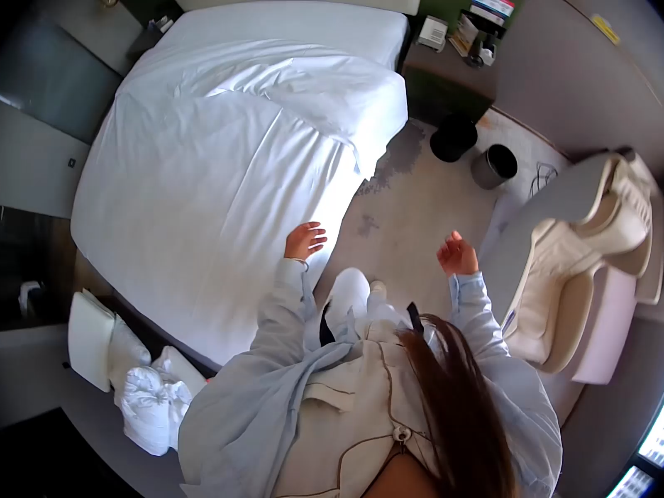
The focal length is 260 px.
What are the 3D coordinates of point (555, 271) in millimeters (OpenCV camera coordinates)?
(1160, 124, 940)

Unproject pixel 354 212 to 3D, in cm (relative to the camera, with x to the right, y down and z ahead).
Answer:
(12.7, -20.8, 142.8)

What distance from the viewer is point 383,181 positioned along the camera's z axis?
4.711 ft

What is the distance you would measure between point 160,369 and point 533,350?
6.436ft

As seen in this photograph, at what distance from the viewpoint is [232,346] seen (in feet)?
2.731

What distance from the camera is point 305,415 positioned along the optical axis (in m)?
0.219

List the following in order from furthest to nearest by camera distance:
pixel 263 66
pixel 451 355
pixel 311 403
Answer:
pixel 263 66 → pixel 451 355 → pixel 311 403

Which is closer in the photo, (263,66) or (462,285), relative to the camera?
(462,285)

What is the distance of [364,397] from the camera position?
0.249 m

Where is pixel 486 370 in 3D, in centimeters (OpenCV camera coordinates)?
(23.9, 19.2, 31.0)

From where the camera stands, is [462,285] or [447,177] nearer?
[462,285]

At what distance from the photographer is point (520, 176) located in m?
1.337

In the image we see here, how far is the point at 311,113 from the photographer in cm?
84.0

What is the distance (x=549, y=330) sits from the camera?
0.919 m

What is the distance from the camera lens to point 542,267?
970 mm

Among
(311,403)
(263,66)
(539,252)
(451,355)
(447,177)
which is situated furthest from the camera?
(447,177)

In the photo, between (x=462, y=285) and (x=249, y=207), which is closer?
(x=462, y=285)

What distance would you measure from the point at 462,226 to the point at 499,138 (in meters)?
0.721

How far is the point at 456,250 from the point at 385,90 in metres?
0.672

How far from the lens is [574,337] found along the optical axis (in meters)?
0.844

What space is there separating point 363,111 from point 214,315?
910 mm

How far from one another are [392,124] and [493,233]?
2.730ft

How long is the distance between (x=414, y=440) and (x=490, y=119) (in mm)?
1864
